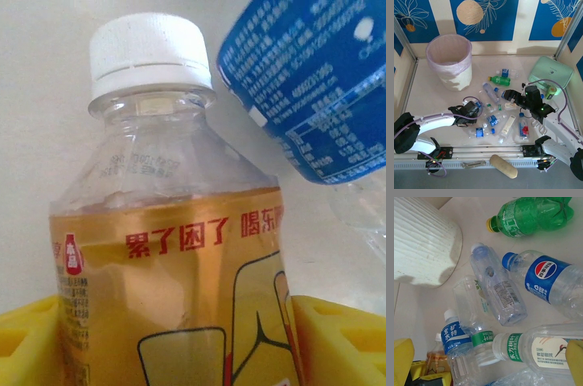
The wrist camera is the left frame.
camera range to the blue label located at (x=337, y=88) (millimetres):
64
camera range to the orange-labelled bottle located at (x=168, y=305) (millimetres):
60
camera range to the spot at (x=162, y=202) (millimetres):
62
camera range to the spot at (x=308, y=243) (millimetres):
119
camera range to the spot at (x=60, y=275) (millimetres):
66
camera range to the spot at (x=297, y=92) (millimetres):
69
